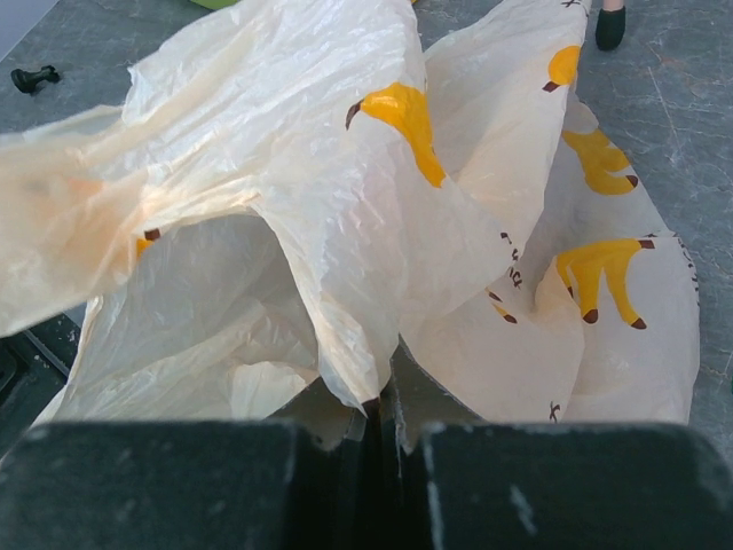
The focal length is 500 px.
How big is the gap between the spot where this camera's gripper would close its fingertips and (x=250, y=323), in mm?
139

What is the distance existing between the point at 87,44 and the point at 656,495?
25.59 inches

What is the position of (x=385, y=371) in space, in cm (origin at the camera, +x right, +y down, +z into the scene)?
(0.4, 1.9, 9.9)

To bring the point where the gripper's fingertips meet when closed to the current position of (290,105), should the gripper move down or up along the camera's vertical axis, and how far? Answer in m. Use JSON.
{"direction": "up", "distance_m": 0.059}

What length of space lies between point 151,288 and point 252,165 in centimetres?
14.7

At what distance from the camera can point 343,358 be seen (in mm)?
91

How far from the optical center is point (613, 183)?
0.996 ft

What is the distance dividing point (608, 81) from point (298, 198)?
1.115 feet

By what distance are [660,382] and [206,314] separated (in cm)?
23.1

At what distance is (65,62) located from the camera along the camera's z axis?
53.2 cm

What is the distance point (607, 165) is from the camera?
12.06 inches

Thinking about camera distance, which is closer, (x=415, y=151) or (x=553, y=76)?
(x=415, y=151)

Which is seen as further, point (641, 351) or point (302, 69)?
point (641, 351)

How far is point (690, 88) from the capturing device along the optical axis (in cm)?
33.7

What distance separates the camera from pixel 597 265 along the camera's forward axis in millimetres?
265

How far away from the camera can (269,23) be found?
138 mm

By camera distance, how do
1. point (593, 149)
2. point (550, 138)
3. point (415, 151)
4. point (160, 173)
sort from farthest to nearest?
1. point (593, 149)
2. point (550, 138)
3. point (160, 173)
4. point (415, 151)

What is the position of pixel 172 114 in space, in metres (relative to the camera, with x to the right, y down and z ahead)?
(-0.053, -0.044, 0.138)

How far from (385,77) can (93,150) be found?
0.082 metres

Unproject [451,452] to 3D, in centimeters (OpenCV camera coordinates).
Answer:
(0.6, 1.2, 3.2)

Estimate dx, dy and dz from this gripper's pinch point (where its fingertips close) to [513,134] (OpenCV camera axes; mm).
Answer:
(57, -75, 52)

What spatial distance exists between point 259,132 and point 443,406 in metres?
0.079

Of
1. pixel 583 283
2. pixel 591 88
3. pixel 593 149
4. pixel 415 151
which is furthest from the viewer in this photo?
pixel 591 88

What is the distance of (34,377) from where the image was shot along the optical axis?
0.386m

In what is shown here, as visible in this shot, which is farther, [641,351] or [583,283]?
[583,283]

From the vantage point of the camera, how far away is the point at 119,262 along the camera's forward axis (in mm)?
140

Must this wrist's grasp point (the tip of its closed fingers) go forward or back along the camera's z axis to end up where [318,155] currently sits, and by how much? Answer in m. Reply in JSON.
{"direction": "back", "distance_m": 0.041}
